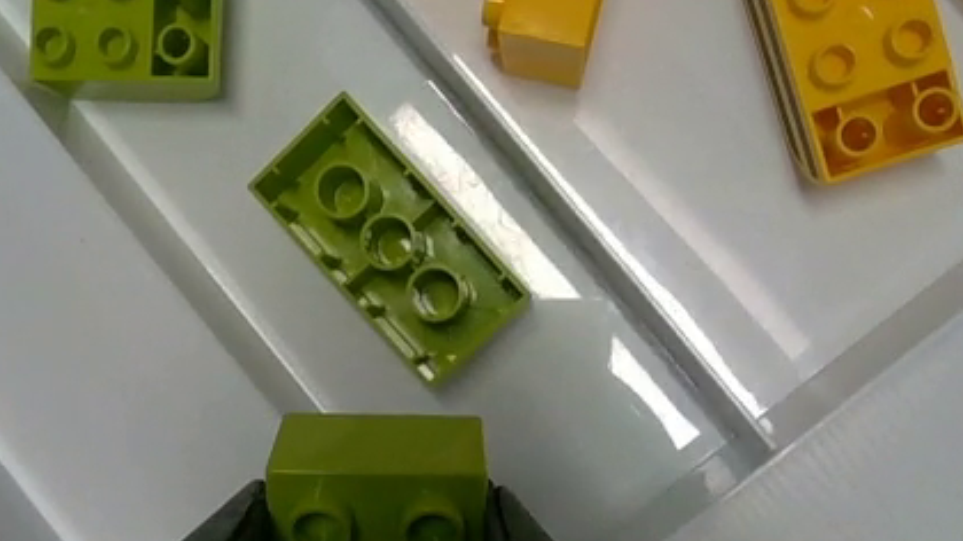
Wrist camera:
The separation between the fingertips and the studs-up lime brick at pixel (377, 496) measures 1.6 centimetres.
Relative to my fingers, the square lime brick at pixel (127, 19) is on my left.
The forward offset of the square lime brick at pixel (127, 19) from the gripper's fingertips along the gripper's axis is 12.4 centimetres.
